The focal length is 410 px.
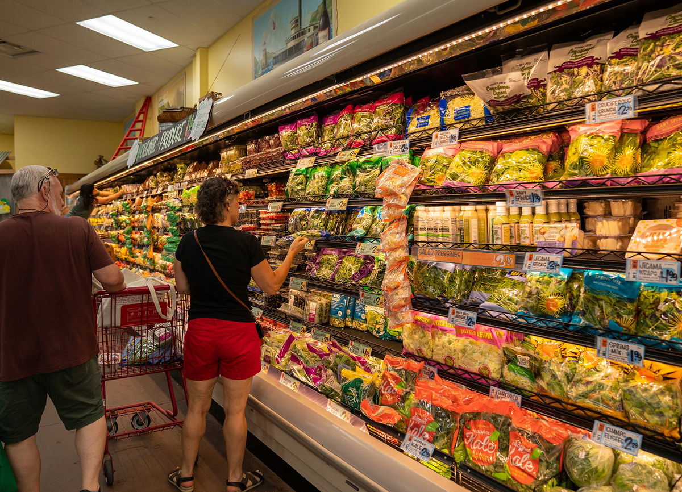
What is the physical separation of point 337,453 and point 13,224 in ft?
6.38

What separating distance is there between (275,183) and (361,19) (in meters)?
1.53

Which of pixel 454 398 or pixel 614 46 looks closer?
pixel 614 46

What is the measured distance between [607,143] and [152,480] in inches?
119

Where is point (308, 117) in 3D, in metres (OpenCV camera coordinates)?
(-0.23, -0.92, 2.92)

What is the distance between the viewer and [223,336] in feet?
7.64

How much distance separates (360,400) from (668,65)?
6.28ft

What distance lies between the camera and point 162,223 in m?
5.90

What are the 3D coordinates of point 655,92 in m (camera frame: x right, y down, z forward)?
(1.03, -0.50, 1.33)

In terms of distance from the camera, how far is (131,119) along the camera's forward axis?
10.2m

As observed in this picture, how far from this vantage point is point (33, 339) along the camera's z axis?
2.00 metres

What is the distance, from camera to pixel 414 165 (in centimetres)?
230

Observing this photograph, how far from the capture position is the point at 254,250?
2.41 metres

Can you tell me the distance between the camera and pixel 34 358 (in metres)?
2.01

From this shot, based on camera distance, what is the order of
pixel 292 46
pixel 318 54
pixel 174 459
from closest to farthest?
1. pixel 318 54
2. pixel 174 459
3. pixel 292 46

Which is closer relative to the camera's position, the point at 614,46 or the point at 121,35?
the point at 614,46

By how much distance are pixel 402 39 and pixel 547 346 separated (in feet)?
4.88

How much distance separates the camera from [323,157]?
275 centimetres

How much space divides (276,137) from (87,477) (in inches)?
100.0

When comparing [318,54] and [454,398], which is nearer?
[454,398]

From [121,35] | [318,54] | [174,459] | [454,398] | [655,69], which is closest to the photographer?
[655,69]

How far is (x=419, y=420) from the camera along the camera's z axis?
1.83 meters

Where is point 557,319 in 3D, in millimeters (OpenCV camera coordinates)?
(834, 282, 1573)
